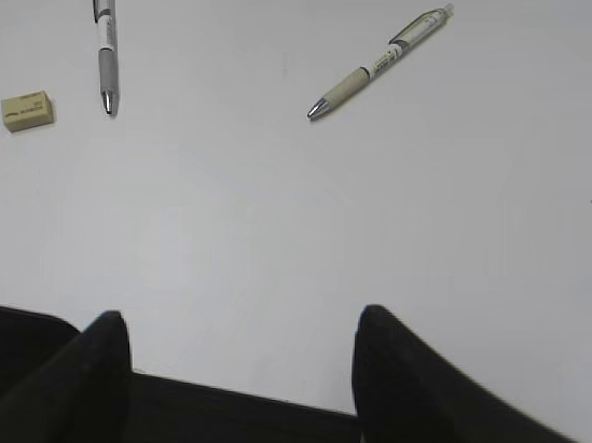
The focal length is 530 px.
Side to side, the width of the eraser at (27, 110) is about 2.4 cm.
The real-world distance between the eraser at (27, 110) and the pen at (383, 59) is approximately 25.7 cm.
